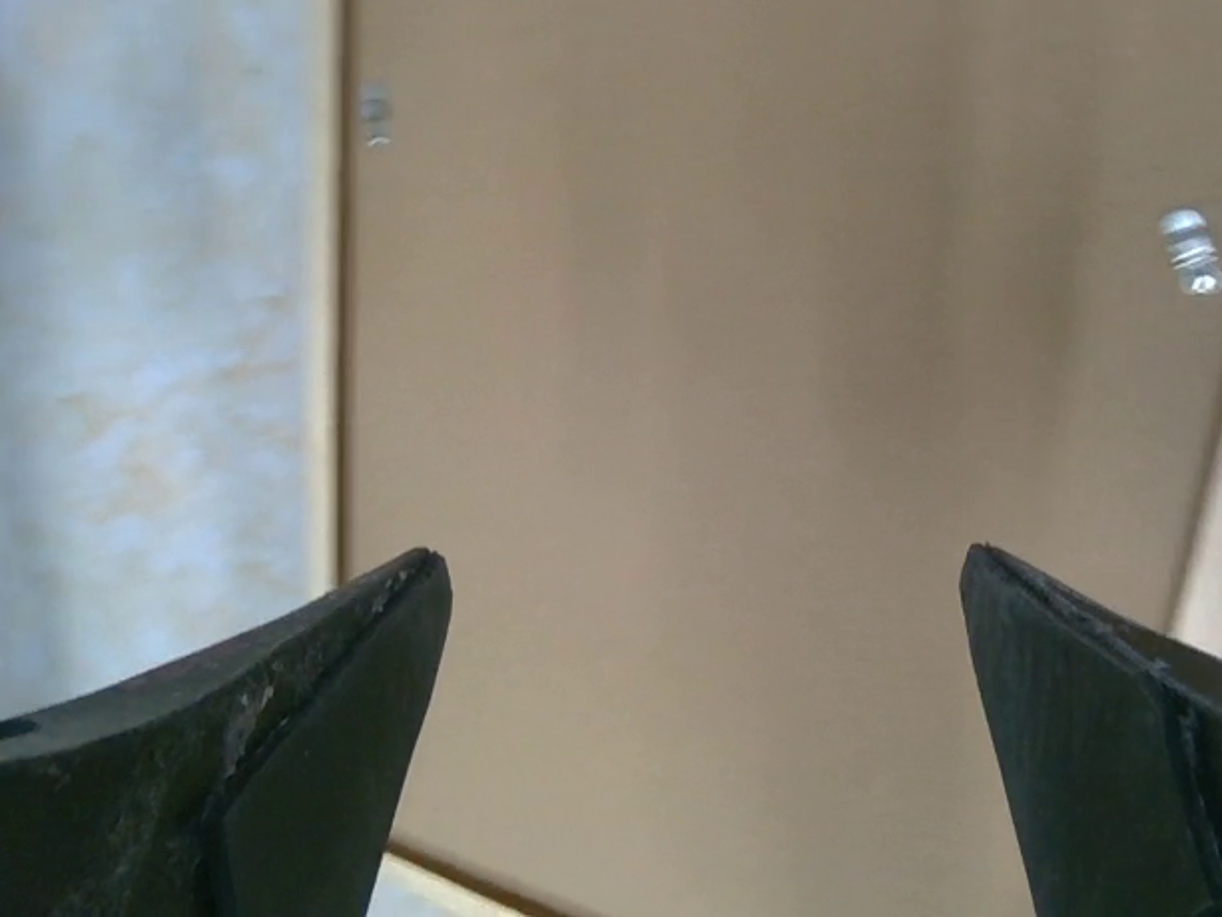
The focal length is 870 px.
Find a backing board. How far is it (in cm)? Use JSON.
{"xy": [780, 319], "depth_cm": 28.5}
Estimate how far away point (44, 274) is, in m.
0.420
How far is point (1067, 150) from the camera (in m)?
0.244
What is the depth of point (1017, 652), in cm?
12.3
